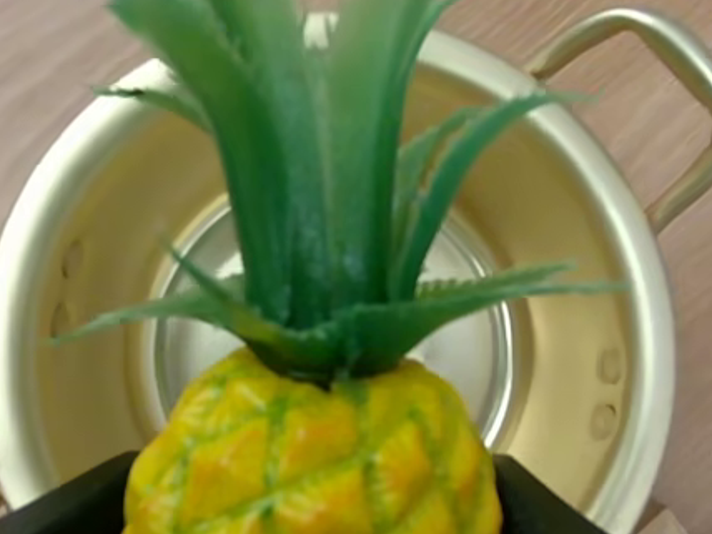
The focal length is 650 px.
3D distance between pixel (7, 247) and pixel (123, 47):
10.8 centimetres
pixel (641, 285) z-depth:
15.6 centimetres
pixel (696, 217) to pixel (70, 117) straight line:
22.7 centimetres
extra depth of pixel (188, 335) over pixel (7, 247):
6.3 centimetres
